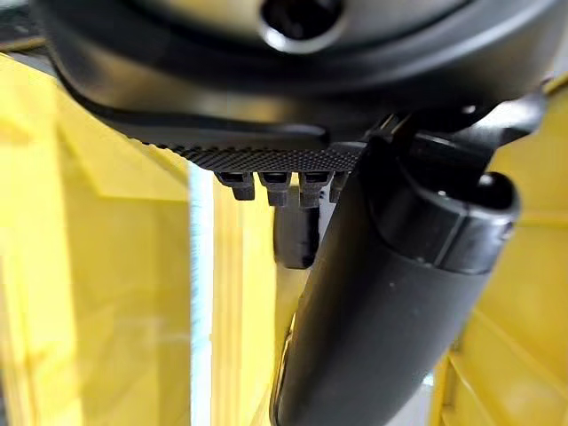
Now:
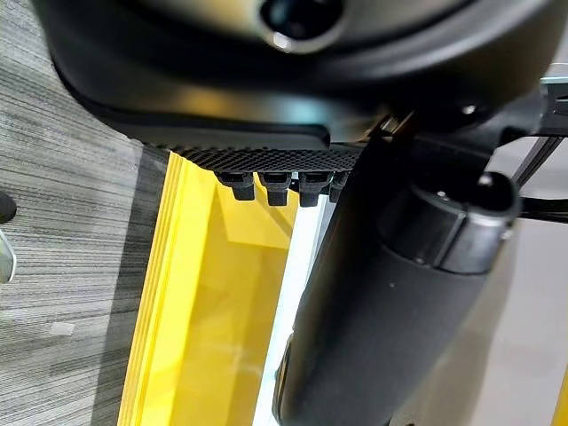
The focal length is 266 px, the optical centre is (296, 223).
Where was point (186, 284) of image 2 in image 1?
[50, 258]
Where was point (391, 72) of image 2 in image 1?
on the gripper
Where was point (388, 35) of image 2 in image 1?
on the gripper
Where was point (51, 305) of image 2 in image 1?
out of view
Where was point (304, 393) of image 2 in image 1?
on the gripper
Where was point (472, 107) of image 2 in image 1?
on the gripper
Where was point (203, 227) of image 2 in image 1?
[55, 182]
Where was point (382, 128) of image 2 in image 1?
on the gripper
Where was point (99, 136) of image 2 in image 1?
out of view
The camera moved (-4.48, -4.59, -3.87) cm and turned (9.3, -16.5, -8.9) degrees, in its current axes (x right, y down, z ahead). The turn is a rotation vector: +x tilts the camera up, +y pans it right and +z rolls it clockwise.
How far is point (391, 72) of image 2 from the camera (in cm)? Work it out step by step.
Match in image 1: it moves with the camera, so can't triangulate
Depth ≈ 4.6 cm
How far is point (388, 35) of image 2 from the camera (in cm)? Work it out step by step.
Match in image 1: it moves with the camera, so can't triangulate
Depth ≈ 4.2 cm
